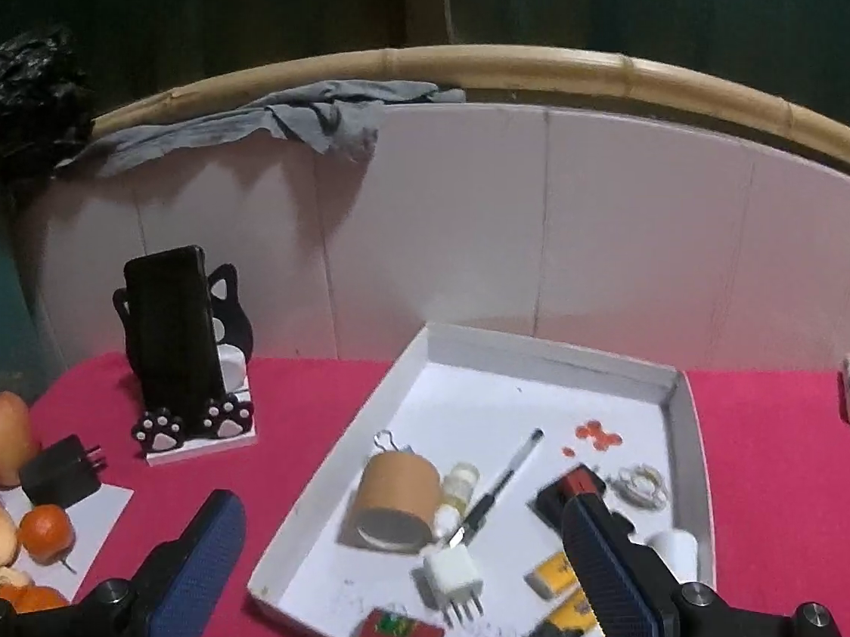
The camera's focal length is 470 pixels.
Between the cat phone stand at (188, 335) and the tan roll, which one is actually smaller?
The tan roll

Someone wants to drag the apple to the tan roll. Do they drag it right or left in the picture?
Right

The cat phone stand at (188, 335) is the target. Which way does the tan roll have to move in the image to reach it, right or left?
Left

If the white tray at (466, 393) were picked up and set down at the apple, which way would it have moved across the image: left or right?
Left

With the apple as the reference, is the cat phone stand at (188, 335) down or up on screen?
Up

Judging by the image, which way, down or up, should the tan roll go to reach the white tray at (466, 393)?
Up

